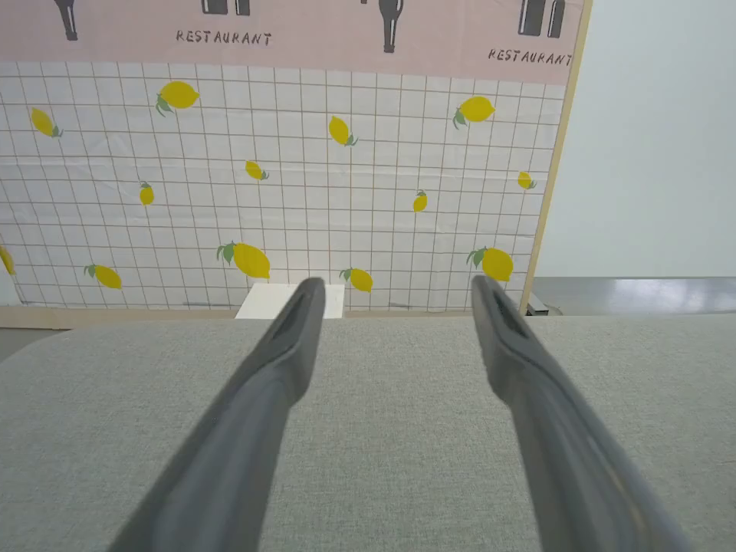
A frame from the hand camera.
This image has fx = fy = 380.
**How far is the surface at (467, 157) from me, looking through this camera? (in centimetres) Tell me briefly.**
Relative to the camera, the surface at (467, 157) sits at a depth of 79.9 centimetres.

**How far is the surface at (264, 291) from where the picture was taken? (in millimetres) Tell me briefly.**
Seen from the camera, the surface at (264, 291) lies at a depth of 903 millimetres.

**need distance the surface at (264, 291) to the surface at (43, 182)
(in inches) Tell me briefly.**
The surface at (43, 182) lies at a distance from the surface at (264, 291) of about 20.7 inches.

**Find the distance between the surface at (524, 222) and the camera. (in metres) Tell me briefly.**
The surface at (524, 222) appears at a camera distance of 0.869 metres.

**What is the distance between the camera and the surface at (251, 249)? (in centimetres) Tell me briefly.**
Relative to the camera, the surface at (251, 249) sits at a depth of 88.6 centimetres.

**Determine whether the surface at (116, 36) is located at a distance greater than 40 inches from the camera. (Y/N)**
N

